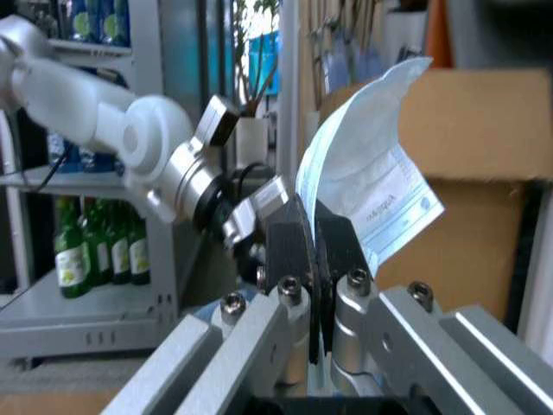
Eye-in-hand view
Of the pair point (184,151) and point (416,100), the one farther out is point (416,100).
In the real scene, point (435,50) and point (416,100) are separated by 0.598 m, point to point.
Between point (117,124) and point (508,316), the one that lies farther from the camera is point (508,316).
